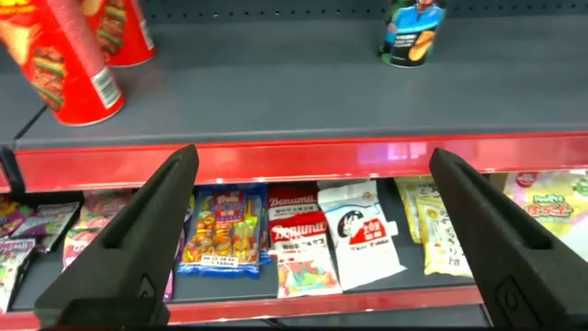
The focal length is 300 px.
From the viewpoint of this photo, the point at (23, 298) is 0.588 metres away.
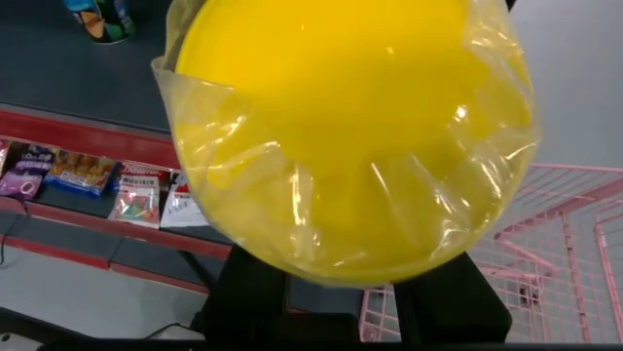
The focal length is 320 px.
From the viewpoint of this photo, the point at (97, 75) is 0.410 metres away.
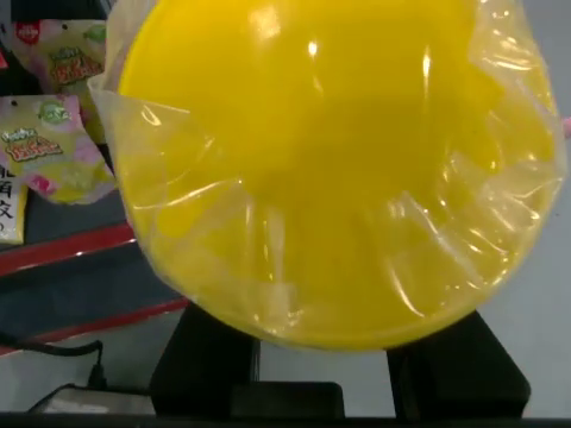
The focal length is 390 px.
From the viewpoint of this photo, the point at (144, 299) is 1.011 metres away.
